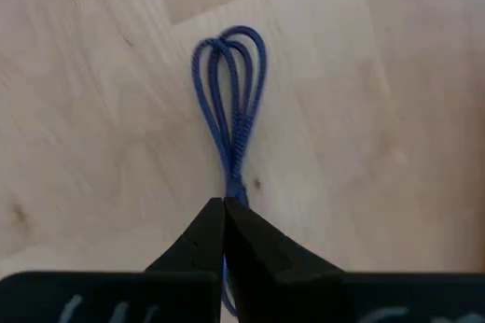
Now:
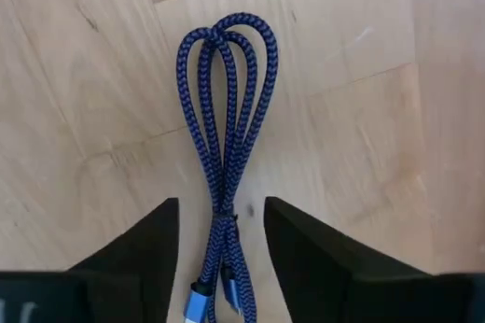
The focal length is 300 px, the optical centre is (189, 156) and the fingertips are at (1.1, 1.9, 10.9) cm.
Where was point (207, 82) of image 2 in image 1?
[215, 79]
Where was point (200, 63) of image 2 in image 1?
[210, 65]
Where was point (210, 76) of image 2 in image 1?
[217, 73]
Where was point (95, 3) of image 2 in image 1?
[131, 27]
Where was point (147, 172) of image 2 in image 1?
[172, 153]
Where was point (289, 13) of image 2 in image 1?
[276, 27]
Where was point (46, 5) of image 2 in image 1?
[95, 30]
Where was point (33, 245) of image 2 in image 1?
[84, 217]
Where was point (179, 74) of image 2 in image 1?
[194, 73]
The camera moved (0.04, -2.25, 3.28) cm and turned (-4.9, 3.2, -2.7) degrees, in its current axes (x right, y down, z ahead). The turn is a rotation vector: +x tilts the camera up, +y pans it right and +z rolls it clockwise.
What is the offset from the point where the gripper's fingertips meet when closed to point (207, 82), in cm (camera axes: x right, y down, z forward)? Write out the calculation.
In image 1: (215, 79)
Lens distortion: small
With the camera's turn undone = (215, 79) rotated by (4.9, -3.2, 2.7) degrees = (203, 52)
Parallax in y = 52 - 82 = -30 px
Pixels from centre = 52 - 156 = -104 px
Depth = (focal length * move down - pixels from centre * move ahead) / parallax = (300 * (-2.25) - (-104) * 3.28) / (-30) = (-675 - (-341.12)) / (-30) = -333.88 / (-30) = 11.1 cm
Right of the camera = (x - centre x) * depth / focal length = (207 - 189) * 11.1 / 300 = 0.7 cm
Down from the camera = (y - centre y) * depth / focal length = (82 - 156) * 11.1 / 300 = -2.7 cm
From the fingertips = (right, down, depth) - fingertips = (0.7, -2.7, 11.1) - (1.1, 1.9, 10.9) = (-0.4, -4.6, 0.2) cm
Would closing now pinch that exact spot? no
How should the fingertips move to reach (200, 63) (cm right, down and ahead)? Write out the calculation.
In image 1: (210, 65)
Lens distortion: small
With the camera's turn undone = (210, 65) rotated by (4.9, -3.2, 2.7) degrees = (199, 37)
Parallax in y = 37 - 63 = -26 px
Pixels from centre = 37 - 156 = -119 px
Depth = (focal length * move down - pixels from centre * move ahead) / parallax = (300 * (-2.25) - (-119) * 3.28) / (-26) = (-675 - (-390.32)) / (-26) = -284.68 / (-26) = 10.9 cm
Right of the camera = (x - centre x) * depth / focal length = (200 - 189) * 10.9 / 300 = 0.4 cm
Down from the camera = (y - centre y) * depth / focal length = (63 - 156) * 10.9 / 300 = -3.4 cm
From the fingertips = (right, down, depth) - fingertips = (0.4, -3.4, 10.9) - (1.1, 1.9, 10.9) = (-0.7, -5.3, 0.0) cm
Would closing now pinch that exact spot? no
